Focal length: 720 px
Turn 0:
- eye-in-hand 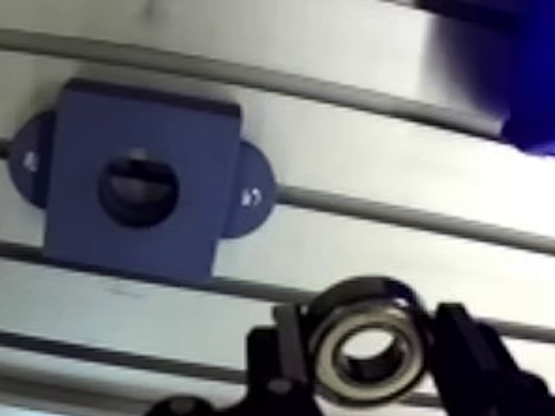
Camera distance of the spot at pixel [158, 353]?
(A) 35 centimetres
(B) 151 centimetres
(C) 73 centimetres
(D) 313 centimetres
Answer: A
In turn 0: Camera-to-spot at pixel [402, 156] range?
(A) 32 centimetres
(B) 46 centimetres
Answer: A
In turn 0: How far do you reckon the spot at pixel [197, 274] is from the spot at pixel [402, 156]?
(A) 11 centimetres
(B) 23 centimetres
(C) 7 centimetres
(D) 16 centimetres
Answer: A
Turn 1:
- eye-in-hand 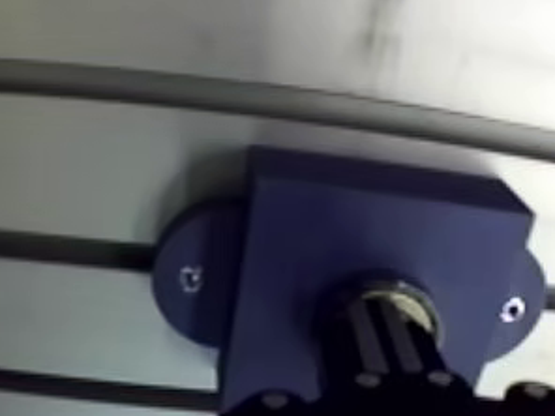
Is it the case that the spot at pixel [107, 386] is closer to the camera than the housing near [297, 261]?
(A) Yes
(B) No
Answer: B
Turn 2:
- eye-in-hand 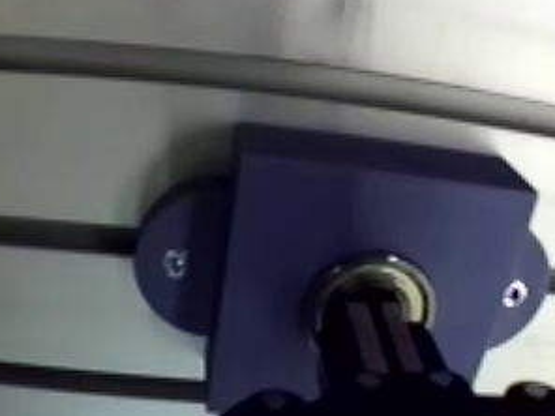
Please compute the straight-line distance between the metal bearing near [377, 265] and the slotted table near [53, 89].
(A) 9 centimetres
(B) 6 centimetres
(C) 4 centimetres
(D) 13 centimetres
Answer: A
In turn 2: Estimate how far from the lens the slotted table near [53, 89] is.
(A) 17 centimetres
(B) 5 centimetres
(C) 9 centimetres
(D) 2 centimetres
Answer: A
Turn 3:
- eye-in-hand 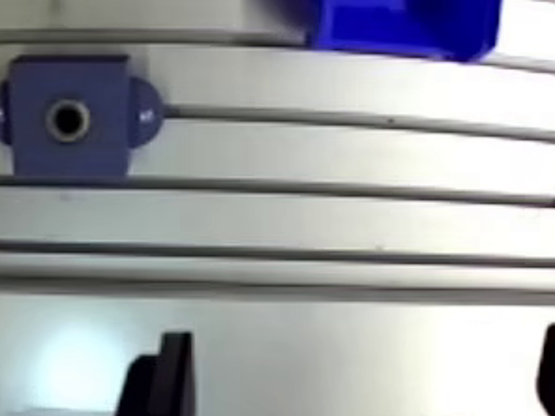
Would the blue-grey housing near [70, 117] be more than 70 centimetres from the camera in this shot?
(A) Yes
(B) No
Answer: B
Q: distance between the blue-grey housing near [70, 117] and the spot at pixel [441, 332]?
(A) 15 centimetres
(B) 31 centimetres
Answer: B
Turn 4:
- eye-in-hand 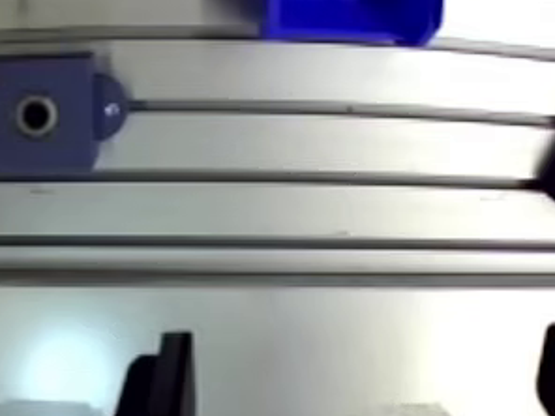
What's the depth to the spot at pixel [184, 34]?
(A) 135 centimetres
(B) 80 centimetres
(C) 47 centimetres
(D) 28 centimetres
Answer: C
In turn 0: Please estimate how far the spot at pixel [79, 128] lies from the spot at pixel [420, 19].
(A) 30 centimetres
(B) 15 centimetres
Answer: B
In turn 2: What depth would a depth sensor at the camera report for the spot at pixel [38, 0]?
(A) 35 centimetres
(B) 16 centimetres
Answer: B
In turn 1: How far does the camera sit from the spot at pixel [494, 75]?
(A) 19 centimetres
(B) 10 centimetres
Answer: A
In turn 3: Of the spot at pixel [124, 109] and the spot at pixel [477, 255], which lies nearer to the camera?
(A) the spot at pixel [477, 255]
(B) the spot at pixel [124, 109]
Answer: B
